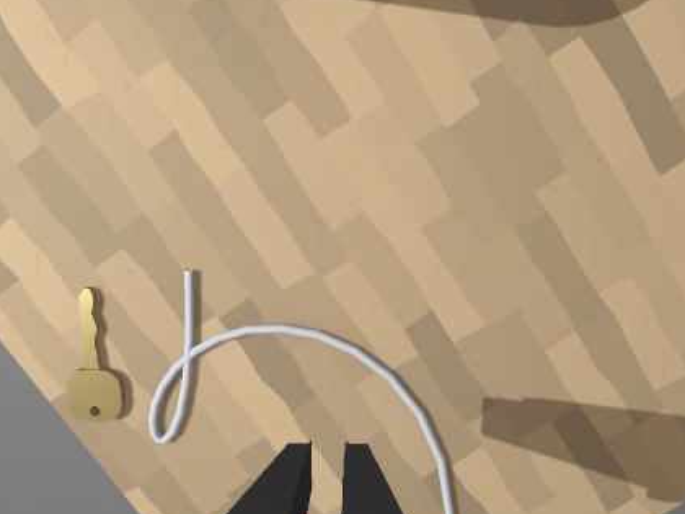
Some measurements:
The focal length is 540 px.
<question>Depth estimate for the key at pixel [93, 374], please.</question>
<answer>roughly 20.4cm</answer>
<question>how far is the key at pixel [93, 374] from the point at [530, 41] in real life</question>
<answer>roughly 19.8cm</answer>
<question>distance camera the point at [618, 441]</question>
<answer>roughly 20.2cm</answer>
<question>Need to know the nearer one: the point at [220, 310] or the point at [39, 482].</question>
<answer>the point at [220, 310]</answer>
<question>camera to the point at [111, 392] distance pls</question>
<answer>roughly 20.5cm</answer>
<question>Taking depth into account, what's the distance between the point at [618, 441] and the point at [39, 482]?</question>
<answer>roughly 99.9cm</answer>
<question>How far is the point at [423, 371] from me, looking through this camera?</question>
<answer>roughly 20.2cm</answer>
